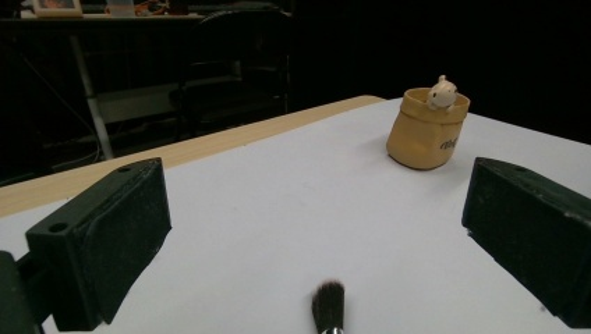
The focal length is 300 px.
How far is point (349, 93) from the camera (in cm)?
156.7
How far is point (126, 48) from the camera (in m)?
1.591
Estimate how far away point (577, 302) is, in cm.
6.3
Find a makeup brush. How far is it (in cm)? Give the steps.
Location: (329, 295)
Edge pixels: (312, 306), (343, 306)
Size in the image = 343 - 312 = 31 px
Real size ≈ 1.9 cm
Depth = focal length × real size / size in the image = 300 × 1.9 / 31 = 18.4 cm
